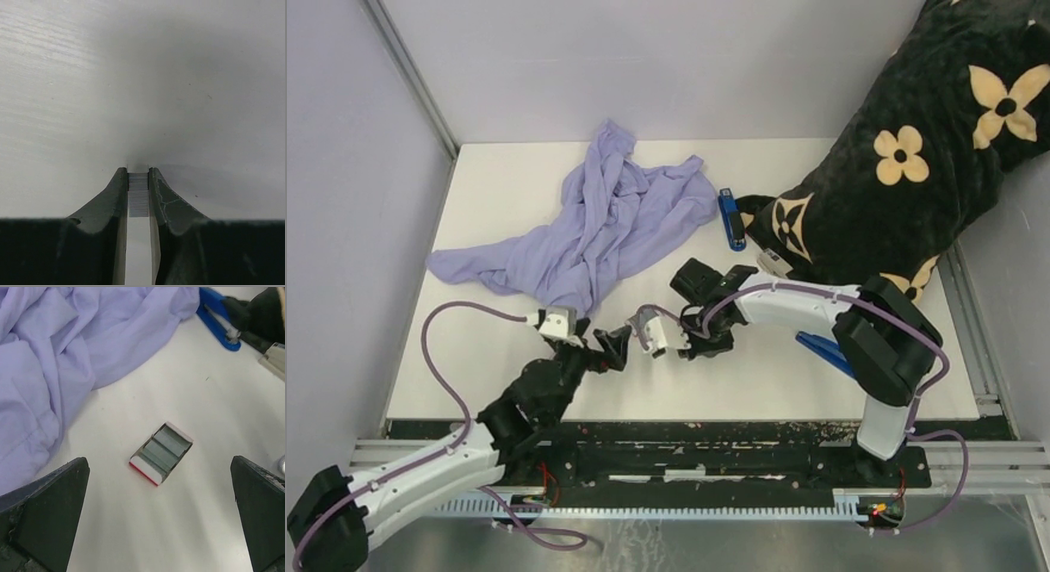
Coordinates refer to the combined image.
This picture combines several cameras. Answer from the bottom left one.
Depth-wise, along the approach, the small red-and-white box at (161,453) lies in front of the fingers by 0.08 m.
